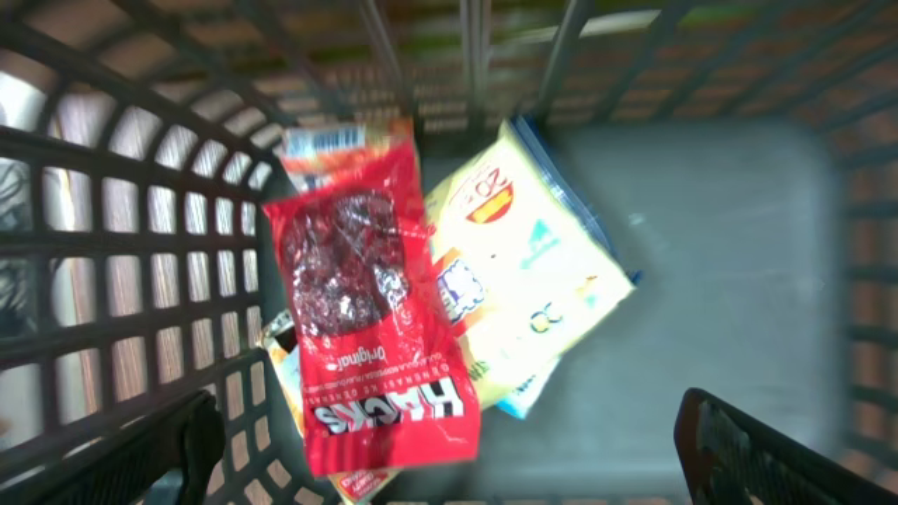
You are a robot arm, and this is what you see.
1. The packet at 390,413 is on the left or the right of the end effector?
left
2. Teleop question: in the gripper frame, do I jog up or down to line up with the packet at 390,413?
down
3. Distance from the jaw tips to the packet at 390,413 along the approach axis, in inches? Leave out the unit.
4.0
